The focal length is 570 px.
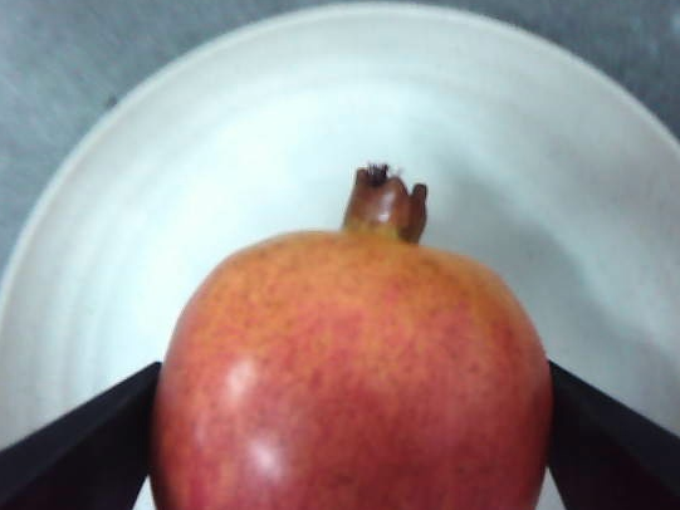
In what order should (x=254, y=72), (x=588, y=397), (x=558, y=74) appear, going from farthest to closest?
(x=254, y=72), (x=558, y=74), (x=588, y=397)

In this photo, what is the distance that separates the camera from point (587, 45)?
16.7 centimetres

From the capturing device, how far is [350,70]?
16.6 cm

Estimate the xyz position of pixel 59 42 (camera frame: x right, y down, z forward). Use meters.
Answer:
(-0.102, -0.078, 0.209)

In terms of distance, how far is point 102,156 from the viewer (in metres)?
0.17

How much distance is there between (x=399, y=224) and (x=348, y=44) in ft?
0.26

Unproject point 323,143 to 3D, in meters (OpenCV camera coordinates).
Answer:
(-0.005, -0.034, 0.175)

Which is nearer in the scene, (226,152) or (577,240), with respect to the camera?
(577,240)

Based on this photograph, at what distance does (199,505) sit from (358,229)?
5.2 centimetres

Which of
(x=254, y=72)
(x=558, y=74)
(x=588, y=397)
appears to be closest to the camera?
(x=588, y=397)

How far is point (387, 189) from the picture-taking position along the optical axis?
0.349 ft

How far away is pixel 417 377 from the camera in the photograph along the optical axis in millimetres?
82

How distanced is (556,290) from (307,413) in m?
0.10

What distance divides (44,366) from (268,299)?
111mm

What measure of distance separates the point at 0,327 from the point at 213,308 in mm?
104

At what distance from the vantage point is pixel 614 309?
0.15 m

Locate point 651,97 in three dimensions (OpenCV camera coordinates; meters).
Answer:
(0.089, -0.045, 0.161)

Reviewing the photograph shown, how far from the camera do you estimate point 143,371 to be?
0.12 meters

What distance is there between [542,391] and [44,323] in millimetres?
141

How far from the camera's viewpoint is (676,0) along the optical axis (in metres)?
0.16

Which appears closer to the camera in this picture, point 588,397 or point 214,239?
point 588,397

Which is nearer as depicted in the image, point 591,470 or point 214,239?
point 591,470

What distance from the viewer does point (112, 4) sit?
0.21 metres
